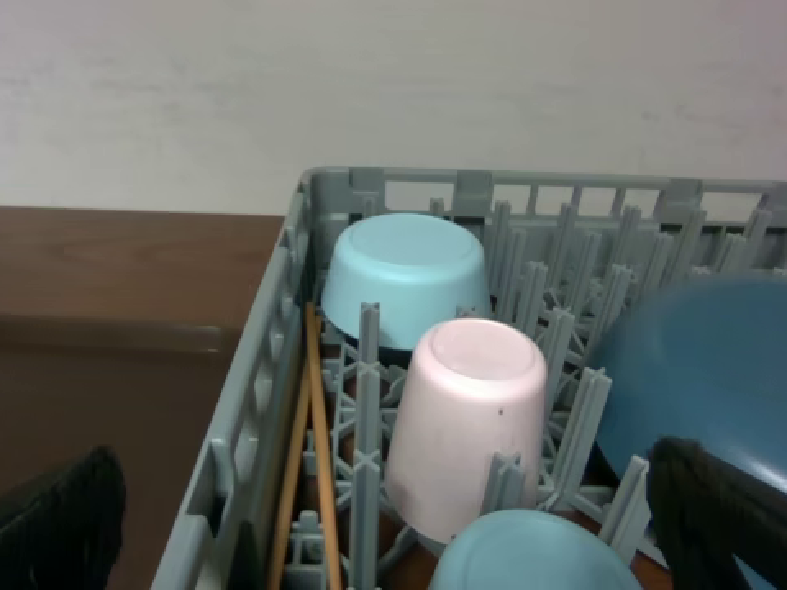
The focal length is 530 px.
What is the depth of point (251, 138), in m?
0.581
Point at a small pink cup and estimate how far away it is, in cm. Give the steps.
Position in the image: (474, 385)
Opposite edges: (396, 422), (539, 441)
Size in pixels = √((539 - 396)² + (441 - 422)²) = 144 px
Actual size ≈ 6.1 cm
Depth = focal length · actual size / size in pixels = 530 · 6.1 / 144 = 22.5 cm
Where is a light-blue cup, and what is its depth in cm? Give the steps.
Position in the image: (409, 256)
Opposite edges: (327, 281), (486, 281)
Size in pixels = 486 - 327 = 159 px
Actual size ≈ 10.1 cm
Depth = focal length · actual size / size in pixels = 530 · 10.1 / 159 = 33.7 cm
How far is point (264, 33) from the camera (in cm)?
53.0
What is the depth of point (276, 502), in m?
0.255
